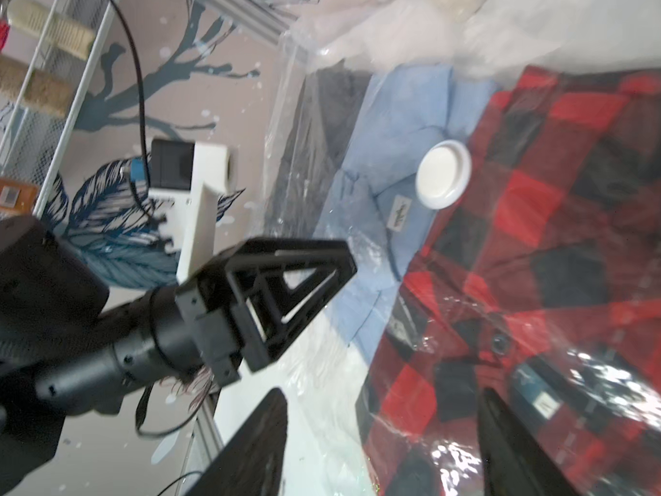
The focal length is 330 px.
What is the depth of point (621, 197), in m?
0.175
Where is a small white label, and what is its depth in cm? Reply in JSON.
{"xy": [402, 202], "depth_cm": 31.9}
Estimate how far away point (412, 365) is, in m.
0.253
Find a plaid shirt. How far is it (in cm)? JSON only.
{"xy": [634, 244], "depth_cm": 16.7}
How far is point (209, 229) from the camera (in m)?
0.202
